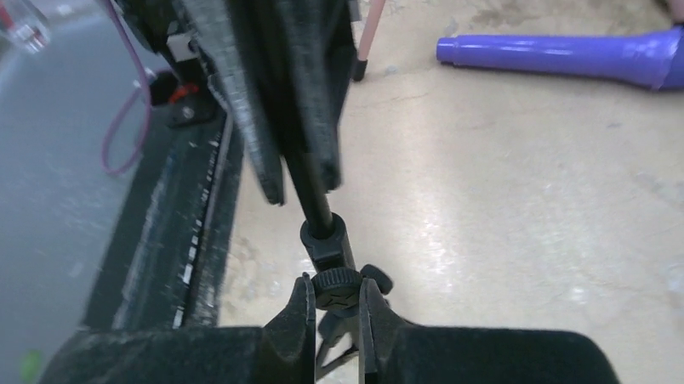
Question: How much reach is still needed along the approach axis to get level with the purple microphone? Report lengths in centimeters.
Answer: 21.9 cm

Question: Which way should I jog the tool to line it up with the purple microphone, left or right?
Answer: Right

